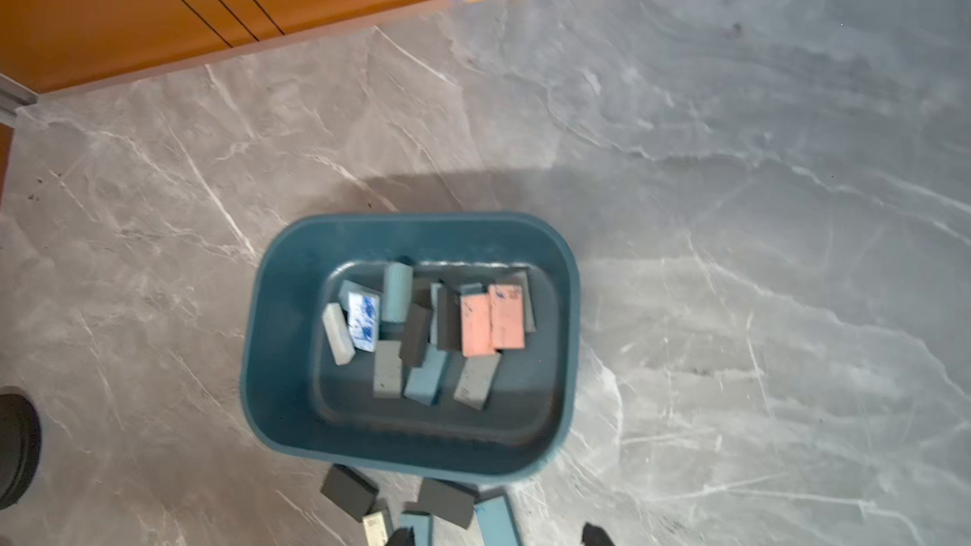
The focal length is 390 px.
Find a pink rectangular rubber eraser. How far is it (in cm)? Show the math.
Location: (505, 296)
Edges: (505, 284), (508, 348)
Size in the image = √((508 - 505)² + (348 - 284)²) = 64 px
Physical size ≈ 4.5 cm
Depth = focal length · physical size / size in the image = 390 · 4.5 / 64 = 27.4 cm
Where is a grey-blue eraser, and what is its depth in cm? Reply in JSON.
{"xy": [494, 510], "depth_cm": 29.0}
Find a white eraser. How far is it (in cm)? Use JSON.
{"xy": [332, 315], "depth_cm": 32.6}
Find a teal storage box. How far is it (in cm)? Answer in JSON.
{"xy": [312, 409], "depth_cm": 33.4}
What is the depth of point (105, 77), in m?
0.501
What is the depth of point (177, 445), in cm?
37.4
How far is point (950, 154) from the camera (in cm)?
26.3
